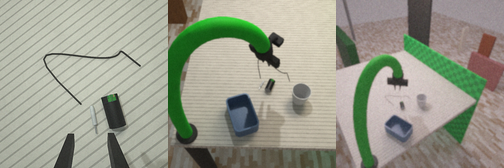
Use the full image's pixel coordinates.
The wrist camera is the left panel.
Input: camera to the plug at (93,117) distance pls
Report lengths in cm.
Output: About 28.4 centimeters.
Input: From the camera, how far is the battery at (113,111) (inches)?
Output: About 10.1 inches.
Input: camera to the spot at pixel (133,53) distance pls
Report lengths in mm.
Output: About 296 millimeters.
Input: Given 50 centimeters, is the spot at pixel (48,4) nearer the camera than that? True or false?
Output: True.
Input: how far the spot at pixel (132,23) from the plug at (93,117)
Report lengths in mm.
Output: About 218 millimeters.
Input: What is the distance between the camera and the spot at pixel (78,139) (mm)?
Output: About 293 millimeters.
